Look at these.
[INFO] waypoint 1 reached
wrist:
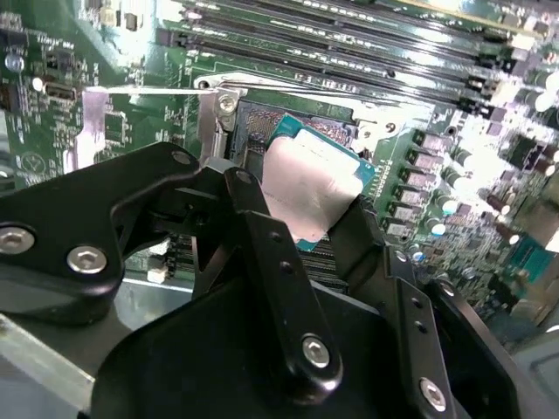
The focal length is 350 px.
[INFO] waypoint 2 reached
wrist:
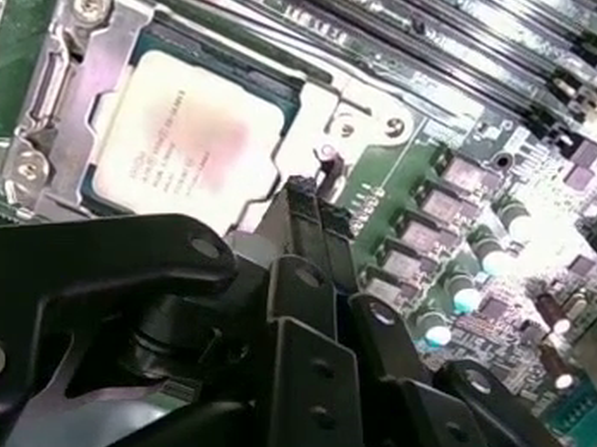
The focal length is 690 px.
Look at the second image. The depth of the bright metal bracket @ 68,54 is sixteen centimetres.
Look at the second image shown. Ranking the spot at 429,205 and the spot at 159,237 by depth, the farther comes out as the spot at 429,205.
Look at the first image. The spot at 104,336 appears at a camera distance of six centimetres.
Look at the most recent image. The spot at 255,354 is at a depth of ten centimetres.
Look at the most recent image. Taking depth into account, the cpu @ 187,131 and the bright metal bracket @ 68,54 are three centimetres apart.
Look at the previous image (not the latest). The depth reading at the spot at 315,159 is fourteen centimetres.
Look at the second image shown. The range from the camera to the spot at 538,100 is eighteen centimetres.
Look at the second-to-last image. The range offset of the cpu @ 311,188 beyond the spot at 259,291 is seven centimetres.
